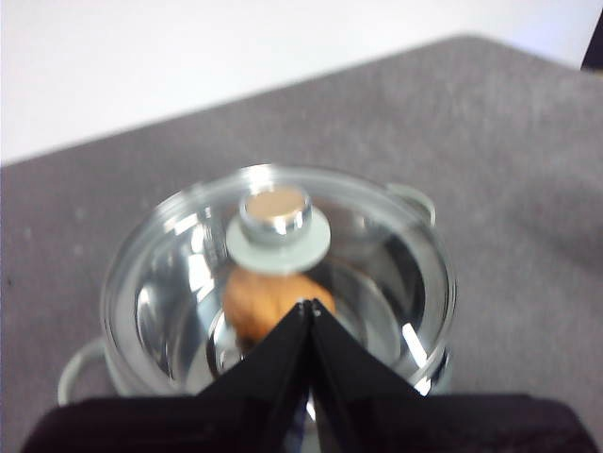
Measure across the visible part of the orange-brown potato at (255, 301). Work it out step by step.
True size ≈ 7.5 cm
Opposite edges: (225, 314), (311, 279)
Apparent size = sqrt((311 - 225)^2 + (314 - 279)^2) = 93 px
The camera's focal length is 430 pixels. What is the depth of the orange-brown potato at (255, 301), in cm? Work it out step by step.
Depth = focal length * true size / apparent size = 430 * 7.5 / 93 = 34.7 cm
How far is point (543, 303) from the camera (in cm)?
44.3
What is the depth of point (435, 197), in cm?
57.6
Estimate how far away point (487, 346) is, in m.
0.408
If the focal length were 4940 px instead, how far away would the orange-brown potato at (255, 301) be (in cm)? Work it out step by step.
Depth = focal length * true size / apparent size = 4940 * 7.5 / 93 = 398.4 cm
